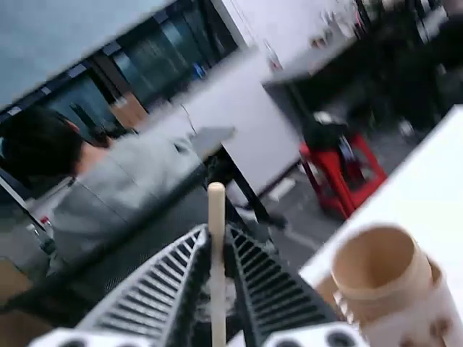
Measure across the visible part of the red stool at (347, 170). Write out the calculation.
Physical size ≈ 39.5 cm
Opposite edges: (312, 186), (375, 158)
Size in the image = √((375 - 312)² + (186 - 158)²) = 69 px
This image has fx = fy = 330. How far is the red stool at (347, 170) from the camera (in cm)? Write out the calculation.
Depth = focal length × physical size / size in the image = 330 × 39.5 / 69 = 188.9 cm
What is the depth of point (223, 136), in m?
1.877
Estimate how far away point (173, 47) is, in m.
2.338
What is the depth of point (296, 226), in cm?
204.7
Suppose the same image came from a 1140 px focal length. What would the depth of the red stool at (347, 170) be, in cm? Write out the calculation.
Depth = focal length × physical size / size in the image = 1140 × 39.5 / 69 = 652.6 cm
